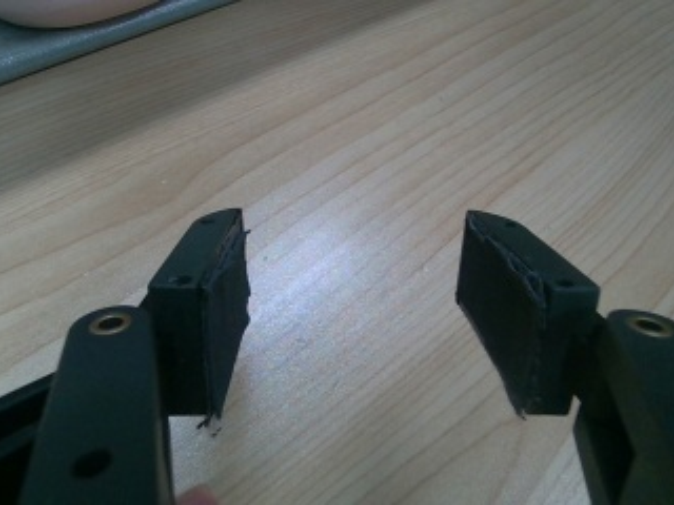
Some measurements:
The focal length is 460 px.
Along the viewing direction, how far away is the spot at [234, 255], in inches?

3.8 inches

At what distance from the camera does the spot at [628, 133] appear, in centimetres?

21.1 centimetres

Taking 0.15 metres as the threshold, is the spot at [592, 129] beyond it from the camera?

Yes

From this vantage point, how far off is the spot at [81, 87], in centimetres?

16.7 centimetres

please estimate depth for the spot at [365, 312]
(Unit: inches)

5.7 inches

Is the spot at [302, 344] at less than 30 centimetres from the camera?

Yes

